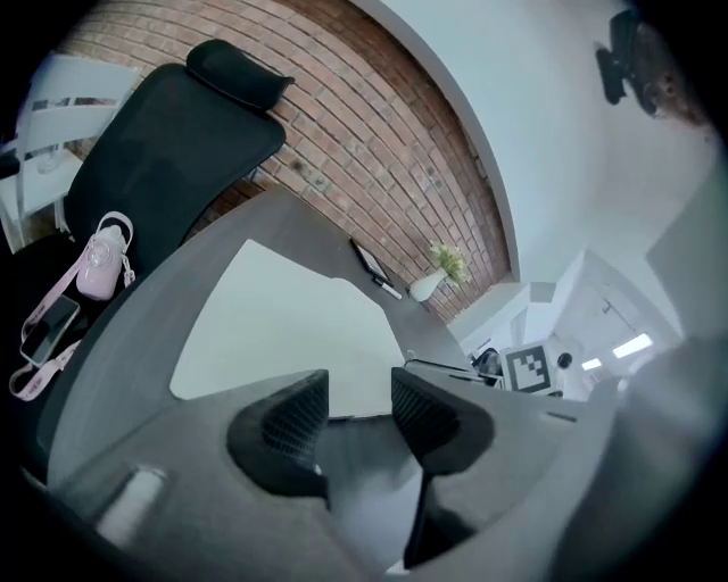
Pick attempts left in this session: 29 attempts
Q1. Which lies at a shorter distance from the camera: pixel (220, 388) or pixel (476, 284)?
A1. pixel (220, 388)

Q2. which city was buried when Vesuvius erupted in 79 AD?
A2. Pompeii

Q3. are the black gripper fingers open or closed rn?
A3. The fingers are open, with a clear gap between them.

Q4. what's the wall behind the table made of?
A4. Looks like reddish brick

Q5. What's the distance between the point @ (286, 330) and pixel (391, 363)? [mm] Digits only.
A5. 173

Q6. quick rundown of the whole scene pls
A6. A gripper with black fingers is over a dark grey table that has a large off-white sheet on it. Near the brick wall there's a vase of flowers and a dark flat item, and a black chair sits by the table with a pink bottle and a phone off to the left. Another device with a black and white square marker is on the right.

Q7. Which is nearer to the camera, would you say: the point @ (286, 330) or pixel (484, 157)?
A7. point @ (286, 330)

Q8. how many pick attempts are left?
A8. 29 attempts

